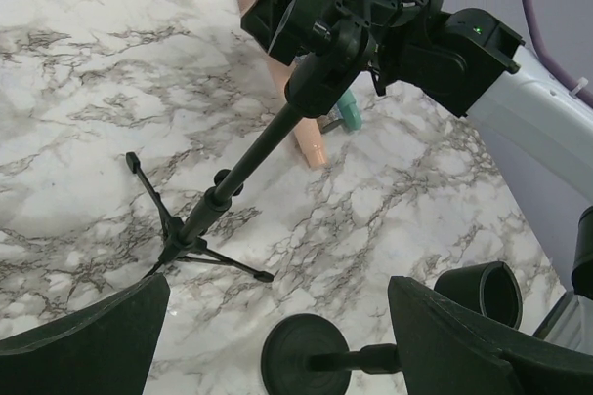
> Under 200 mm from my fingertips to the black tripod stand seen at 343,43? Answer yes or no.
Yes.
